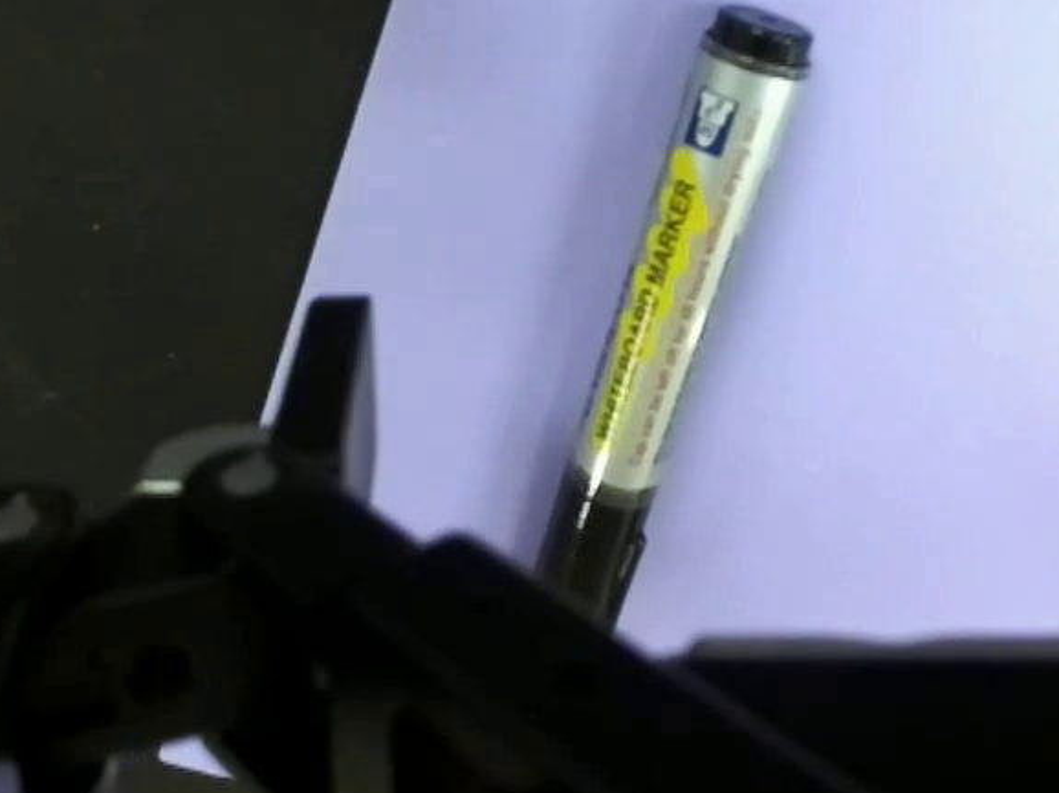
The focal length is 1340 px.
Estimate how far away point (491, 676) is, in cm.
8.4
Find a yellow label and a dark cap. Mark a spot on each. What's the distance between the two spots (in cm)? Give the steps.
Yellow label: at (676, 229), depth: about 22.7 cm
Dark cap: at (757, 37), depth: about 21.7 cm
Difference in the image plane: about 3.3 cm
Depth difference = 22.7 - 21.7 = 1.0 cm
Straight-line distance = sqrt(difference in the image plane^2 + depth difference^2) = sqrt(3.3^2 + 1.0^2) = 3.4 cm
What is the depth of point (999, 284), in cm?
25.0
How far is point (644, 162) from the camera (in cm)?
24.2
